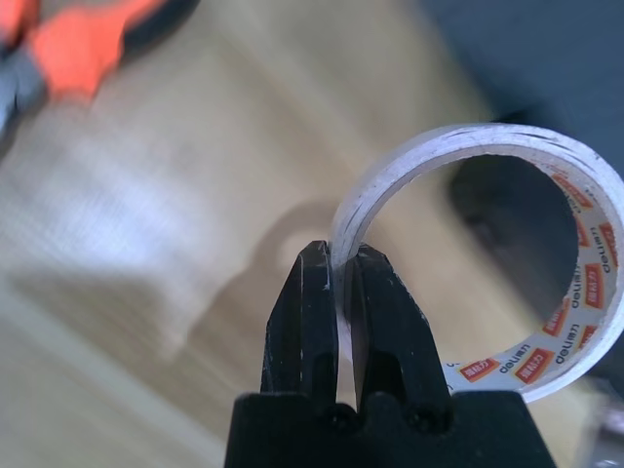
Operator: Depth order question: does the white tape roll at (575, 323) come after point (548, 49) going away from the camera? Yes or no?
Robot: No.
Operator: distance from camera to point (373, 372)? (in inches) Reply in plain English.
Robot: Point (373, 372) lies at roughly 3.1 in from the camera.
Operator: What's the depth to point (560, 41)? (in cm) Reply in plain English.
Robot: Looking through the camera, point (560, 41) is about 19.4 cm away.
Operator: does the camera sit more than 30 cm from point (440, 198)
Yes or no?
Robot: No.
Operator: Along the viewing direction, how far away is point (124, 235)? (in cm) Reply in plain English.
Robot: The range from the camera to point (124, 235) is 13.4 cm.
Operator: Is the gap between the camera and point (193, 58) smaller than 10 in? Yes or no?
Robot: Yes.
